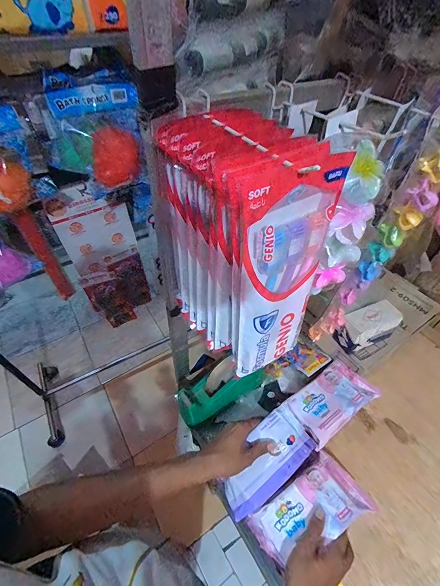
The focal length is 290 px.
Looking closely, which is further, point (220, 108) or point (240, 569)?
point (240, 569)

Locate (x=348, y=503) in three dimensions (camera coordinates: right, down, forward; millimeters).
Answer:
(206, 337, 462)

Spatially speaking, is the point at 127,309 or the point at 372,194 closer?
the point at 372,194

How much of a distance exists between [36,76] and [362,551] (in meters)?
1.104

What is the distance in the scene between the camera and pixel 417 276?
29.40 inches

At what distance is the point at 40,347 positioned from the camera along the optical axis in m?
1.594

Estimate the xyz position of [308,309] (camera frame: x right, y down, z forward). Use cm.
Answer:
(19.0, 3.6, 61.8)

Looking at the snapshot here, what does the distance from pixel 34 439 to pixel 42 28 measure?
1.527 metres

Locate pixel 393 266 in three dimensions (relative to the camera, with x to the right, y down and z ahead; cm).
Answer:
(47.6, -7.2, 78.9)

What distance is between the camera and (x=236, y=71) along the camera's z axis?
30.8 centimetres

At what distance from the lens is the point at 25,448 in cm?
133.0

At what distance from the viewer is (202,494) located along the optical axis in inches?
46.53

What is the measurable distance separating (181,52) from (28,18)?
1.374 feet

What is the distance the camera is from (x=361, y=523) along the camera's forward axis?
50.0 centimetres

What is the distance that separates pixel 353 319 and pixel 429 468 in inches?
12.59

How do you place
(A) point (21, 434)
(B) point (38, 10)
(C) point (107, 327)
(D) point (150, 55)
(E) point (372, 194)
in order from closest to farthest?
(D) point (150, 55), (E) point (372, 194), (B) point (38, 10), (A) point (21, 434), (C) point (107, 327)

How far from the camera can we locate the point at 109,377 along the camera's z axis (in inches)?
57.56

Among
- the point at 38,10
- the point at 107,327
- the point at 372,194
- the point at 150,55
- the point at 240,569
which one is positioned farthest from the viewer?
the point at 107,327

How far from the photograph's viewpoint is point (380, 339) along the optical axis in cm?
60.3

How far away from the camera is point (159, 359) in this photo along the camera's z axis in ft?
5.134

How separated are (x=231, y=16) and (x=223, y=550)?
1.450 m

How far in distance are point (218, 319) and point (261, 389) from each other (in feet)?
1.192
